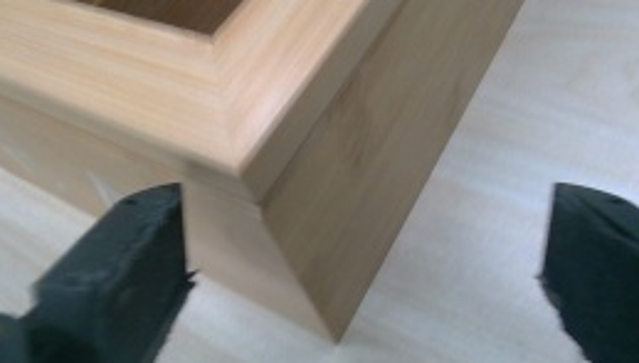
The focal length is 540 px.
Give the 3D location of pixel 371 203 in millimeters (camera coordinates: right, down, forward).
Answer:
(14, 6, 142)

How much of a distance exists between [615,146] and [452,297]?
7.4cm

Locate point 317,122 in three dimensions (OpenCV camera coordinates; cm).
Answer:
(0.0, -1.1, 10.2)

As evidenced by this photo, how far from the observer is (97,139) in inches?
4.49

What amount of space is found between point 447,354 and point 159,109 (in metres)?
0.102

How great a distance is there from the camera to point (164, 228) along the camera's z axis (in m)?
0.079

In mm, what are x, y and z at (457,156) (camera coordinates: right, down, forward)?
(47, -8, 183)

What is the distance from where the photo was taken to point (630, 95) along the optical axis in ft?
0.598

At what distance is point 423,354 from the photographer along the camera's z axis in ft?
0.487

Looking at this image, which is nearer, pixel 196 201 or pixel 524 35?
pixel 196 201

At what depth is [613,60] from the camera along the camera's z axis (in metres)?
0.192

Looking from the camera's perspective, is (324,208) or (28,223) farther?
(28,223)

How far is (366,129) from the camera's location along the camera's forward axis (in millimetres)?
124

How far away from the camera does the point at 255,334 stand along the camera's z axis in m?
0.161

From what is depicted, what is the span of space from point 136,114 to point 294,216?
3.5cm

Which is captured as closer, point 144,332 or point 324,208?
point 144,332

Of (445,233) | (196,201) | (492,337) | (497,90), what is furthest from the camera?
(497,90)

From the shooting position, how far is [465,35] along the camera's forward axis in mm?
166

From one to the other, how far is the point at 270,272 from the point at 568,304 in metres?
0.066

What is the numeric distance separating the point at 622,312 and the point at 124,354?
69 millimetres

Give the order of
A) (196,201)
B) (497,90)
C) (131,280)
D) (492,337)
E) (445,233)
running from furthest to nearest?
1. (497,90)
2. (445,233)
3. (492,337)
4. (196,201)
5. (131,280)

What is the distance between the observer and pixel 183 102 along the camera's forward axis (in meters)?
0.096

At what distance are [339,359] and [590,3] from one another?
0.551 ft
